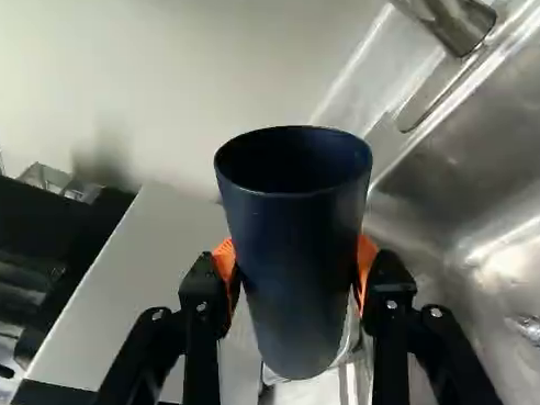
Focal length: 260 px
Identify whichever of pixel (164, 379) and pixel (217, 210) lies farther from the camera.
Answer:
pixel (217, 210)
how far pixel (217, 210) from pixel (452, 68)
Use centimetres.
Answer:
47.3 cm
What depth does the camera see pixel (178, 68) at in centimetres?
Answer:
45.4 cm
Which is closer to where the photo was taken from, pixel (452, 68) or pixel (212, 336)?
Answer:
pixel (212, 336)
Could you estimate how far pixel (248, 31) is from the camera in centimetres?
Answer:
39.6 cm
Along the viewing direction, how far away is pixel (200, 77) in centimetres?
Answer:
45.9 cm
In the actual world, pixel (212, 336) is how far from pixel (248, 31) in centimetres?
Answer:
42.4 cm
